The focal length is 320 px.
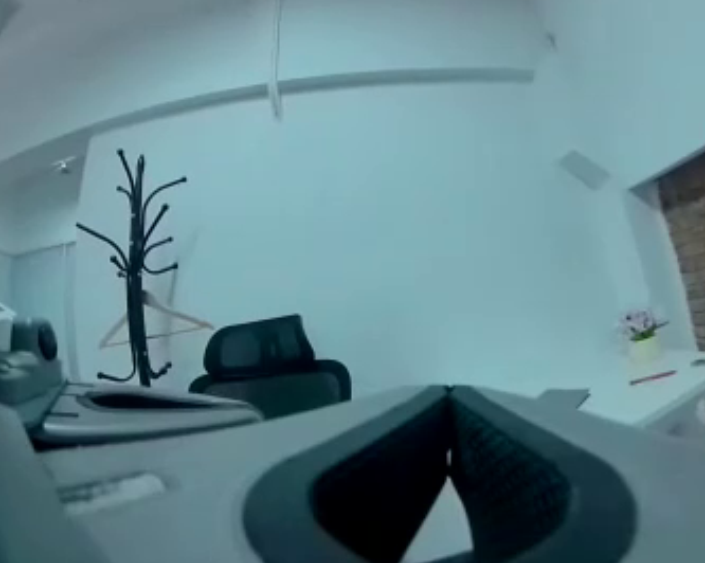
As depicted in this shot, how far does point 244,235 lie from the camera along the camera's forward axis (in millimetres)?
1372

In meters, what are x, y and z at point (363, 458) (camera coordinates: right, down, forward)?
(0.001, 0.044, 0.078)

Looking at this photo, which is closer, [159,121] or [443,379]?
[443,379]

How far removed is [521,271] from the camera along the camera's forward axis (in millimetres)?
1218

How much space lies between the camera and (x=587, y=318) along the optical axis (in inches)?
45.55

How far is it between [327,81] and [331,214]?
2.216ft

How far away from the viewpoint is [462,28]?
51.33 inches

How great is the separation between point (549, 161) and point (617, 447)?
1.595 metres

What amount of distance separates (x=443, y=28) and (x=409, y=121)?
0.614 m

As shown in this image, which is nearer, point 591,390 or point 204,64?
point 591,390

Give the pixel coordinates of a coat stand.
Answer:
[134,255]

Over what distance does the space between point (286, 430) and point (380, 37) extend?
1786 millimetres

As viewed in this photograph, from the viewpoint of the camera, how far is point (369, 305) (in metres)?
1.282

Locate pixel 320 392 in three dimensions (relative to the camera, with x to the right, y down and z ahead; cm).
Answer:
(-10.5, 34.3, 102.1)

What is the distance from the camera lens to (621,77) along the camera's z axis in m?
0.848

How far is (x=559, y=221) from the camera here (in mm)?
1216

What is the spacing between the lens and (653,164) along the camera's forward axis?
2.733ft

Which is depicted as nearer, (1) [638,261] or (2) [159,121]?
(1) [638,261]
